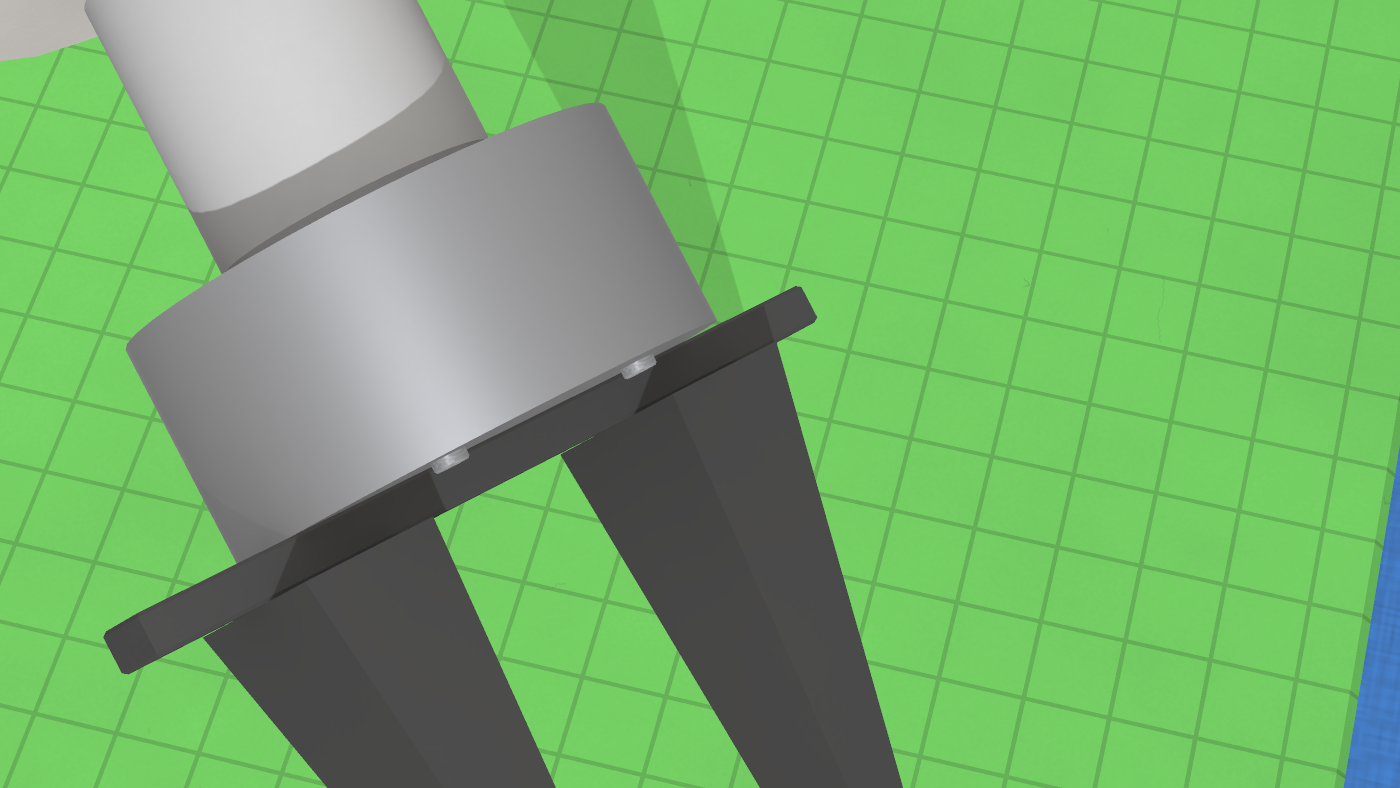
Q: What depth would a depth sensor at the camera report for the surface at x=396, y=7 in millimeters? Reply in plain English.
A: The range from the camera to the surface at x=396, y=7 is 392 mm.
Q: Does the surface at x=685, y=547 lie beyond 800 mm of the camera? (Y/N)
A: N
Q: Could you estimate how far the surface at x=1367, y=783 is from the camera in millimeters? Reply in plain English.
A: Along the camera's viewing axis, the surface at x=1367, y=783 is 1310 mm out.
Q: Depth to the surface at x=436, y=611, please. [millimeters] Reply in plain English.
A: Seen from the camera, the surface at x=436, y=611 lies at a depth of 374 mm.
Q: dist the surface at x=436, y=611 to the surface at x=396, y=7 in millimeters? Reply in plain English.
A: The vector from the surface at x=436, y=611 to the surface at x=396, y=7 has a length of 80 mm.
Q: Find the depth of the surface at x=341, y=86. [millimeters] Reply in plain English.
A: The distance between the camera and the surface at x=341, y=86 comes out to 383 mm.
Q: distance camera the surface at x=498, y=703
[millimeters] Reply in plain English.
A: From the lens, the surface at x=498, y=703 is about 377 mm away.
